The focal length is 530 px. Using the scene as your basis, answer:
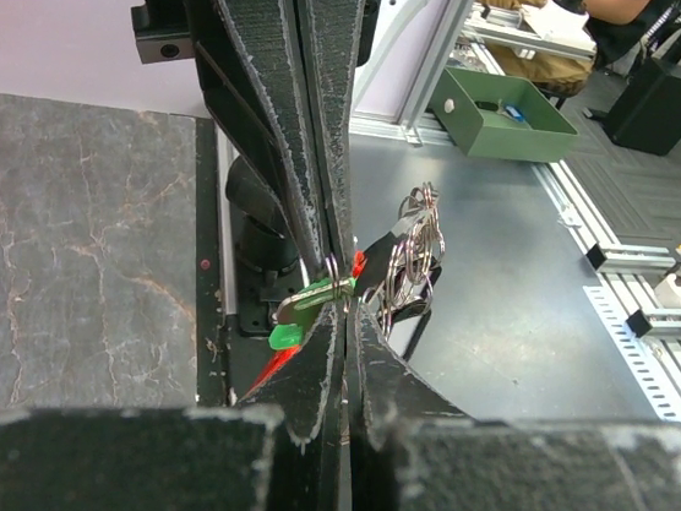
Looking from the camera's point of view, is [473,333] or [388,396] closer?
[388,396]

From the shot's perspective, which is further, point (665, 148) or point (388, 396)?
point (665, 148)

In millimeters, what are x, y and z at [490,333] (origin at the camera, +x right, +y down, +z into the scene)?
(169, 88, 593)

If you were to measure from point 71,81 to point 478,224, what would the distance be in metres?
0.557

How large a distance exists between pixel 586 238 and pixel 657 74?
8.327 ft

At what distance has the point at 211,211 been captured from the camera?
23.74 inches

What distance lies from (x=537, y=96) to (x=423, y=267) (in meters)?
0.867

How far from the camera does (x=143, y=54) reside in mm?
171

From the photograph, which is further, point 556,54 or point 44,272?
point 556,54

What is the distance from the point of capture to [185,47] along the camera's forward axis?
172mm

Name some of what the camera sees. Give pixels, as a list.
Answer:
- green tag (289, 335)

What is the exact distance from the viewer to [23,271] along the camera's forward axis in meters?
0.488

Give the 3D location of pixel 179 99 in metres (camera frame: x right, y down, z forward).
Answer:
(-0.214, -0.207, 0.703)

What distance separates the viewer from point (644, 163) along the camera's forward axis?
2889 mm

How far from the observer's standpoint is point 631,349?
639mm

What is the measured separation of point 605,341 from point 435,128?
0.418 meters

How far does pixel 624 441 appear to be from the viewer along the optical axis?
0.032 m

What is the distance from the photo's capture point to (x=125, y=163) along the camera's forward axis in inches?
24.24
